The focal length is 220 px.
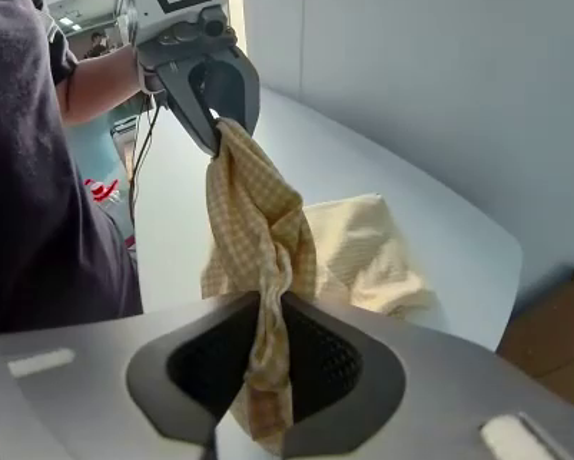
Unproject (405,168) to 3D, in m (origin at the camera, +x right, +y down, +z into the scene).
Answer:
(0.286, -0.138, 0.469)

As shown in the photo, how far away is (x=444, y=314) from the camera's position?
0.238 m

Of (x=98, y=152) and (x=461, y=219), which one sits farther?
(x=98, y=152)

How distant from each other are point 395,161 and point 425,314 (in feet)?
1.255

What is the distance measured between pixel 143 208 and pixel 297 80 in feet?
2.457

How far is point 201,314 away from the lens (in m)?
0.081

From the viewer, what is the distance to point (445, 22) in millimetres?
291

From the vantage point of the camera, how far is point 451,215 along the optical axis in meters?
0.367

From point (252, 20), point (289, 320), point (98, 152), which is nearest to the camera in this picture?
point (289, 320)

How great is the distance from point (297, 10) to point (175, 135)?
0.633 metres

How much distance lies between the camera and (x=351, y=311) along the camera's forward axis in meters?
0.092

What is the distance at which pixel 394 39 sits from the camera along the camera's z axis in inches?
15.89

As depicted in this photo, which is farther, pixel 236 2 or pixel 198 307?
pixel 236 2

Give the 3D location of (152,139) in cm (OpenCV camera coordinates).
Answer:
(-40.9, -26.2, 54.6)

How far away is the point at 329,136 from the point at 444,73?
34.0 cm

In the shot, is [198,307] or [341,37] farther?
[341,37]

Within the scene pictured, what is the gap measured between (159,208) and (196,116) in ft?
0.874

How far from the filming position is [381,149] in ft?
1.711

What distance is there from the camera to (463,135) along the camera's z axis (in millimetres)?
430

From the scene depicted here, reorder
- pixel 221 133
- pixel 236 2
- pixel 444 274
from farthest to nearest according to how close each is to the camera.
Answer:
pixel 236 2 → pixel 444 274 → pixel 221 133

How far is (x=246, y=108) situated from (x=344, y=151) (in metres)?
0.375

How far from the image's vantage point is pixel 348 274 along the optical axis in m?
0.271

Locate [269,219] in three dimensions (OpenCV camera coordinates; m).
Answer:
(-0.011, -0.006, 0.135)
